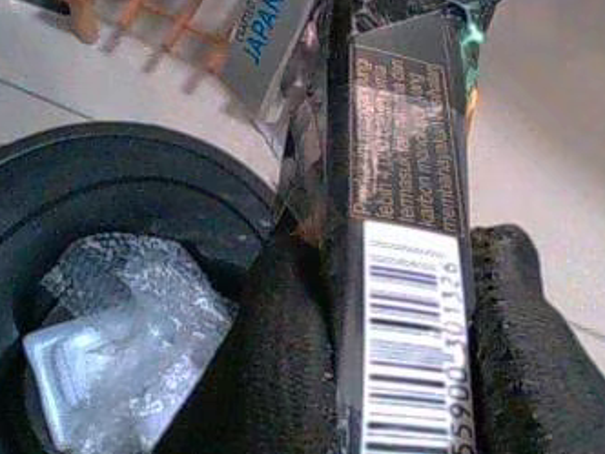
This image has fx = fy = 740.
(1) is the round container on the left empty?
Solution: no, there's some clear crumpled plastic in it.
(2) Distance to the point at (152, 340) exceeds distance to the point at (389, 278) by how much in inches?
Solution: 20.1 inches
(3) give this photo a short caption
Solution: gripper holding a packet with a barcode
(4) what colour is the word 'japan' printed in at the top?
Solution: blue
